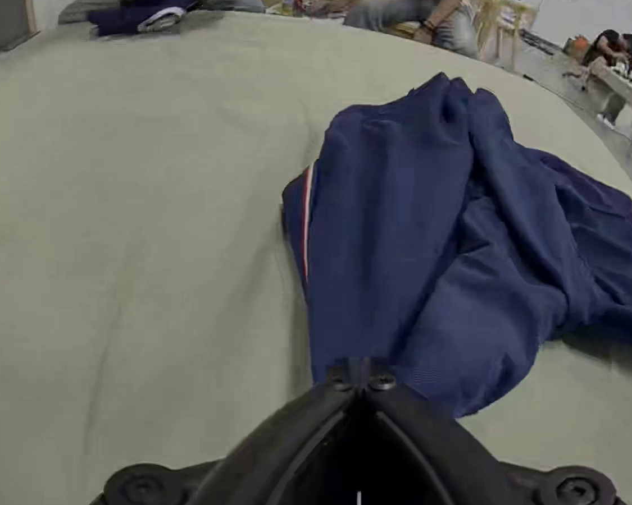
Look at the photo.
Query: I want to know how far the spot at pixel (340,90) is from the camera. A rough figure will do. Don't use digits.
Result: forty-seven centimetres
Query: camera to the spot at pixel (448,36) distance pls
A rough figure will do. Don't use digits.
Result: ninety-three centimetres
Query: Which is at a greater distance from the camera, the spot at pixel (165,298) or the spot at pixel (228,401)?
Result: the spot at pixel (165,298)
